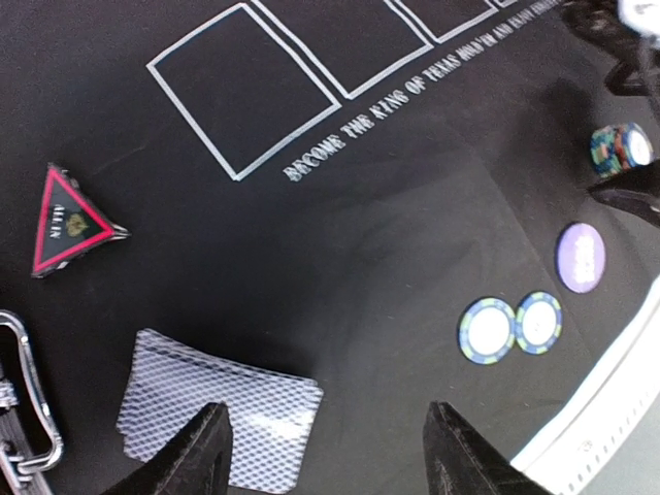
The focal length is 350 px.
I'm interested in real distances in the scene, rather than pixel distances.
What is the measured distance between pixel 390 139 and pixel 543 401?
200 mm

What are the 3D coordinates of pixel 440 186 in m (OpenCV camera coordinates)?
(0.064, -0.032, 0.189)

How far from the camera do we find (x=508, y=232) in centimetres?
19.3

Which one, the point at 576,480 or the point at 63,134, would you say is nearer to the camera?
the point at 63,134

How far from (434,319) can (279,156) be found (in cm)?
12.2

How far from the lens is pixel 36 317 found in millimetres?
160

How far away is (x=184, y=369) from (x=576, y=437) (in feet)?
0.913

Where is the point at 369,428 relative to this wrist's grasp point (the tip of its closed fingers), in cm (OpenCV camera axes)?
(2.4, 5.3, 8.6)

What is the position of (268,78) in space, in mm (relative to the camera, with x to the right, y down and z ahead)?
(-33, -92, 181)

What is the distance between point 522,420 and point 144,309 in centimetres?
24.3

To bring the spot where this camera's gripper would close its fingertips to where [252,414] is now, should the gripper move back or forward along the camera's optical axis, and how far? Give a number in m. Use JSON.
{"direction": "forward", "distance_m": 0.057}

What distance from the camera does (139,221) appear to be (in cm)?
17.1

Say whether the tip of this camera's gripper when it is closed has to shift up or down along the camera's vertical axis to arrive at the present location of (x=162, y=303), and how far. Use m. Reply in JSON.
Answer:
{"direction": "up", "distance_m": 0.020}

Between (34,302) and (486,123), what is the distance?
0.299 m

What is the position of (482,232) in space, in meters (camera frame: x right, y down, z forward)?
(0.090, -0.006, 0.191)

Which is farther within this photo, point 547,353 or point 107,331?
point 547,353

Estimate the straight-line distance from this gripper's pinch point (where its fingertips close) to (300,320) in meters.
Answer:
0.086

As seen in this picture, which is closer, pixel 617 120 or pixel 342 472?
pixel 342 472

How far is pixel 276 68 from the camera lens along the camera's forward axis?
0.182 m

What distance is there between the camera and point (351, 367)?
0.180 meters

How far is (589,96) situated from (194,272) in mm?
306

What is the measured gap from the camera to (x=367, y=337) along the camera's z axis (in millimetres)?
181

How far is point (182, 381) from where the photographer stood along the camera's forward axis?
0.485 ft

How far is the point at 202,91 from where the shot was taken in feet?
0.581

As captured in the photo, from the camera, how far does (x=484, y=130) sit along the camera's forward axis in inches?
7.63
